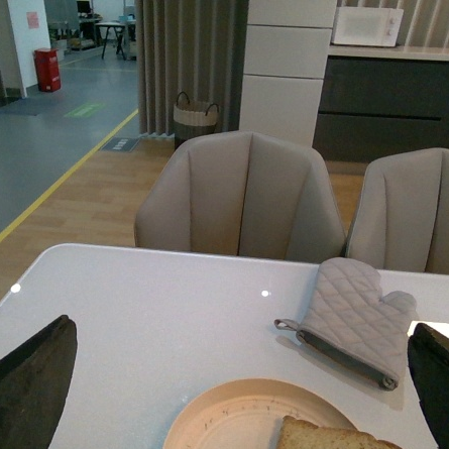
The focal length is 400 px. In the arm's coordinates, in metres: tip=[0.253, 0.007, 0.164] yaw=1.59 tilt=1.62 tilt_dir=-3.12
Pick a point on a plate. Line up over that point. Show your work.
Plate: at (224, 434)
Spot straight below the gripper: below the image
Error right in the image ~ 0.026 m
Error up in the image ~ 0.227 m
Image right, in the arm's axes = (cos(yaw), sin(yaw)) = (cos(1.59), sin(1.59)) = (-0.019, 1.000)
Image up, in the arm's axes = (-sin(yaw), cos(yaw)) = (-1.000, -0.019)
Move = error right * image right + error up * image up = 0.026 * (-0.019, 1.000) + 0.227 * (-1.000, -0.019) = (-0.227, 0.022) m
Target = tip + move = (0.253, 0.007) + (-0.227, 0.022) = (0.026, 0.029) m
Length of the move = sqrt((-0.227)**2 + 0.022**2) = 0.228 m
Already lined up (within 0.02 m)? 0.228 >= 0.02, so no
